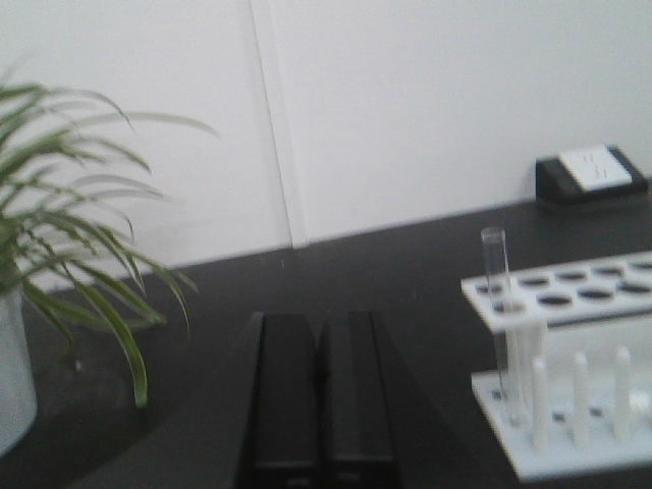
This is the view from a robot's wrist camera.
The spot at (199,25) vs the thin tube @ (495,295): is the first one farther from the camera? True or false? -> True.
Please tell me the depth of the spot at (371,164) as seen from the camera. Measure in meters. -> Approximately 0.844m.
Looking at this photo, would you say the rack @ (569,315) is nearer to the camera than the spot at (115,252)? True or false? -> True.
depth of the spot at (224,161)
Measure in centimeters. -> I'd say 80.4cm.
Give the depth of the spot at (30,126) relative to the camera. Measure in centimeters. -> I'd say 74.7cm.
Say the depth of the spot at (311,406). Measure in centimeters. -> Close to 8.7cm.
